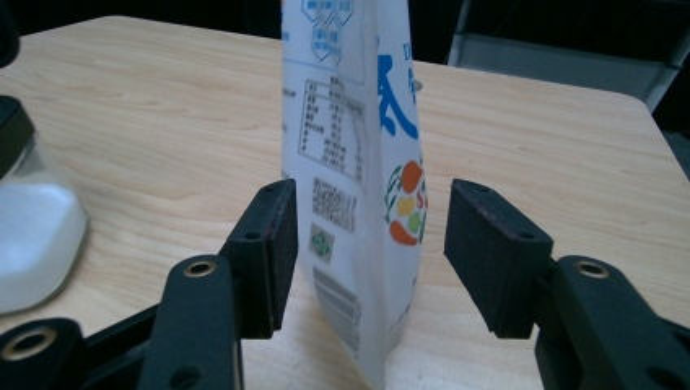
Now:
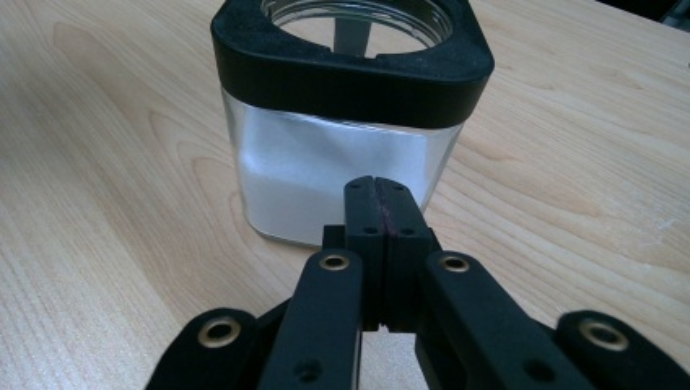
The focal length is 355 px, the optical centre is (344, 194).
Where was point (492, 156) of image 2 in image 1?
[177, 197]
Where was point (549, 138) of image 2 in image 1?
[235, 169]
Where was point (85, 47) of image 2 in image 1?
out of view
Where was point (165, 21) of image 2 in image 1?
out of view
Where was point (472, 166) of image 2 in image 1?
[156, 210]
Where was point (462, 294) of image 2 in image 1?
on the gripper
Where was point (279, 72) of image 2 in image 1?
out of view
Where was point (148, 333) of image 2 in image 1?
out of view
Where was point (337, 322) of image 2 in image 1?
on the gripper
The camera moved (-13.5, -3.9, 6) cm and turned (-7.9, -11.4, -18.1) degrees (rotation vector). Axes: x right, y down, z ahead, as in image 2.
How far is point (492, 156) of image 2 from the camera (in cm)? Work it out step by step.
Match in image 1: (177, 197)
Lens distortion: small
Corrected for the turn = (177, 197) rotated by (7.9, 11.4, 18.1) degrees = (268, 111)
Parallax in x = 268 − 492 = -224 px
Pixels from centre = 268 − 344 = -76 px
Depth = (focal length × move right − pixels from centre × move ahead) ÷ parallax = (355 × (-13.5) − (-76) × 6) ÷ (-224) = (-4792.5 − (-456)) ÷ (-224) = -4336.5 ÷ (-224) = 19.4 cm
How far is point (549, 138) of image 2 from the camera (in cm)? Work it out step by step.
Match in image 1: (235, 169)
Lens distortion: small
Corrected for the turn = (235, 169) rotated by (7.9, 11.4, 18.1) degrees = (326, 100)
Parallax in x = 326 − 549 = -223 px
Pixels from centre = 326 − 344 = -18 px
Depth = (focal length × move right − pixels from centre × move ahead) ÷ parallax = (355 × (-13.5) − (-18) × 6) ÷ (-223) = (-4792.5 − (-108)) ÷ (-223) = -4684.5 ÷ (-223) = 21.0 cm
